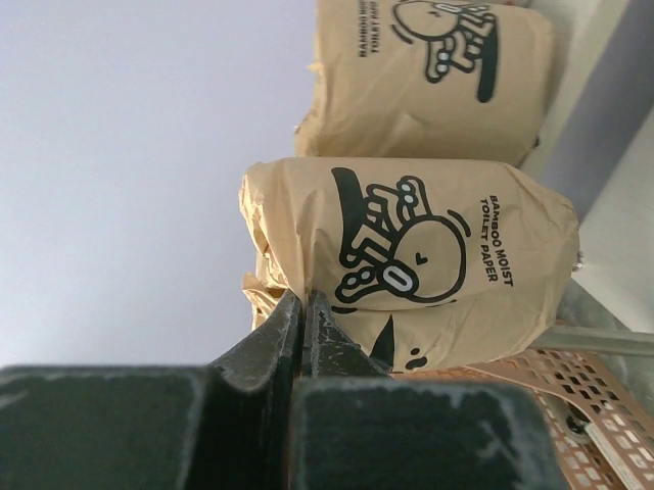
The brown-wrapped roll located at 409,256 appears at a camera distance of 16 cm.
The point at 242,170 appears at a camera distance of 47 cm.
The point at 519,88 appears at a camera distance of 20 cm.
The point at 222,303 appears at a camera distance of 55 cm.
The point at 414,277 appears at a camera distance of 16 cm.
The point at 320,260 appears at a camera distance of 14 cm.
